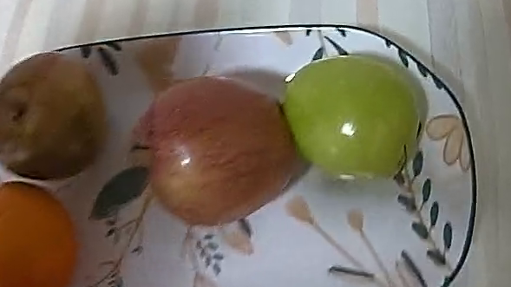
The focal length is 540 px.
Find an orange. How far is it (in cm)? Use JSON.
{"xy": [17, 245], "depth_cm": 22.6}
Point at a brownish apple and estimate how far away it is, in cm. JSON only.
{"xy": [45, 115], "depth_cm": 23.5}
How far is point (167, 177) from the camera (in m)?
0.21
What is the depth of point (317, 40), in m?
0.26
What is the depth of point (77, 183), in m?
0.28
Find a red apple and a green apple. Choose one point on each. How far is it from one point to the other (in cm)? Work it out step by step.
Red apple: at (219, 148), depth ≈ 21.1 cm
Green apple: at (353, 114), depth ≈ 21.5 cm
Gap in the image plane ≈ 5.6 cm
Depth gap = 21.5 - 21.1 = 0.4 cm
Straight-line distance = √(gap in the image plane² + depth gap²) = √(5.6² + 0.4²) = 5.6 cm
